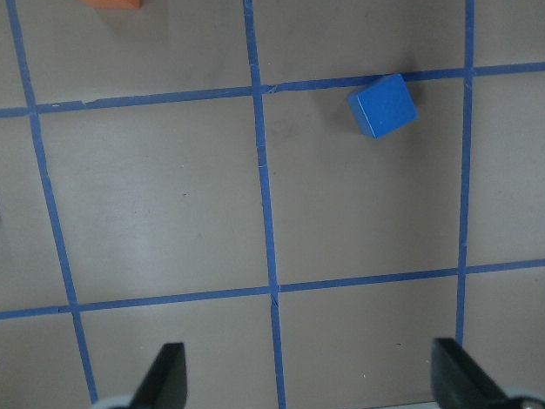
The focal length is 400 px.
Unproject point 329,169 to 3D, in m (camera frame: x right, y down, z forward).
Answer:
(0.066, -0.041, 0.470)

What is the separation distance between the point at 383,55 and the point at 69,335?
1.645 ft

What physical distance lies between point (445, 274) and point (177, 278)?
335mm

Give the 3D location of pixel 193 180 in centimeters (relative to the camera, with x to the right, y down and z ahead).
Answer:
(-9.1, -2.8, 46.6)

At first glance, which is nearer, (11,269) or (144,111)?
(144,111)

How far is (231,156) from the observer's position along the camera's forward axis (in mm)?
461

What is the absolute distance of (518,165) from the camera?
478 mm

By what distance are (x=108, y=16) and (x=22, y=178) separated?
8.04 inches

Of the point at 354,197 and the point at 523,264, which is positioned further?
the point at 523,264

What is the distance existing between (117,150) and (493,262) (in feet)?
1.560

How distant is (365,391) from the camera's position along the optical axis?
54.8 cm

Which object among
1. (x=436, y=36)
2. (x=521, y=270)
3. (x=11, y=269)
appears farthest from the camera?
(x=521, y=270)

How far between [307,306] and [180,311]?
160 mm

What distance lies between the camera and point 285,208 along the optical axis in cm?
47.9

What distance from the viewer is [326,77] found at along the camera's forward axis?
44.5 centimetres

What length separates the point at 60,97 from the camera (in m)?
0.439

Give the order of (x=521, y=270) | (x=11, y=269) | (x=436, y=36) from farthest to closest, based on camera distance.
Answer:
(x=521, y=270), (x=11, y=269), (x=436, y=36)

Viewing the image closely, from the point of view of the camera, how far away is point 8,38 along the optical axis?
423 millimetres

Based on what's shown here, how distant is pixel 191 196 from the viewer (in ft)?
1.544

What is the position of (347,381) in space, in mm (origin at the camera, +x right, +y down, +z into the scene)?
(101, 239, 543)

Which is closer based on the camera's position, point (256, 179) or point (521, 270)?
point (256, 179)

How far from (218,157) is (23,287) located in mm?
284

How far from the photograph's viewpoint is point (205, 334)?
0.515m
